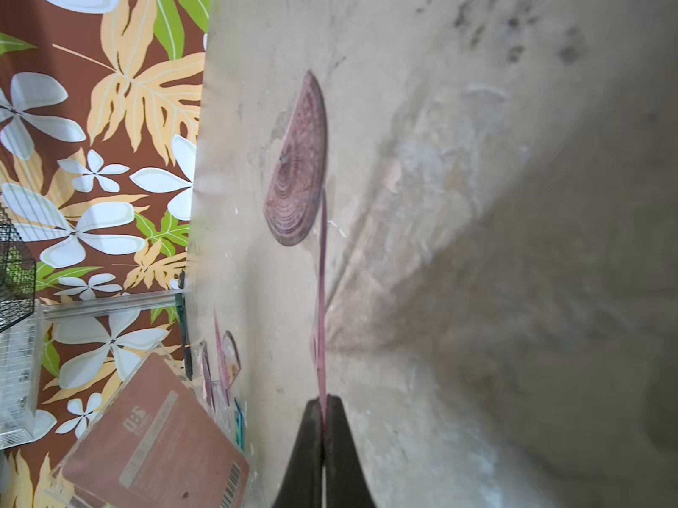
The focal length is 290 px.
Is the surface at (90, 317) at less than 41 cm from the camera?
no
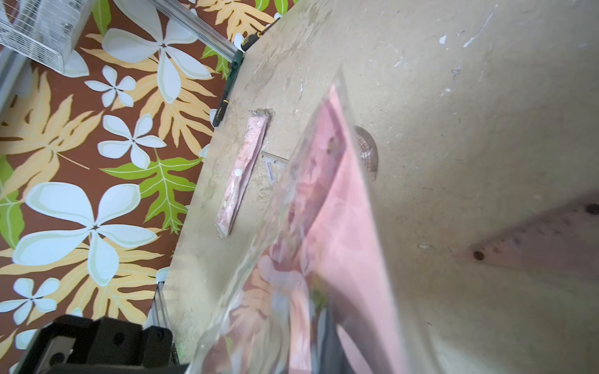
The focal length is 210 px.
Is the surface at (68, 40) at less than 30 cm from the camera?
no
